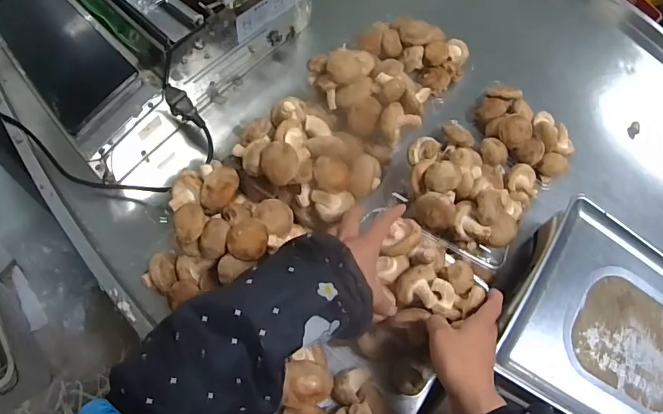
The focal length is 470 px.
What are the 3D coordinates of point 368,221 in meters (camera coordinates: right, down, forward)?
(0.040, 0.016, 0.512)

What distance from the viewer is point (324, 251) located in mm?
378

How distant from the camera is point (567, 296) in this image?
0.48 m

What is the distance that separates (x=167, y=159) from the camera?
679 millimetres

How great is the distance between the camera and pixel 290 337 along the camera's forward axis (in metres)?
0.34

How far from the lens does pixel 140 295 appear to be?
1.871 ft

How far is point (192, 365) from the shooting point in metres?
0.30

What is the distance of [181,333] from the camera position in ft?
1.05

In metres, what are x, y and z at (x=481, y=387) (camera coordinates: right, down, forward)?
(0.123, 0.155, 0.362)

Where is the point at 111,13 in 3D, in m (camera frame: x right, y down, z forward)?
(-0.340, -0.283, 0.612)

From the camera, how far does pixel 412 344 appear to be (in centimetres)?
50.4

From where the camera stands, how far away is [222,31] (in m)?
0.60
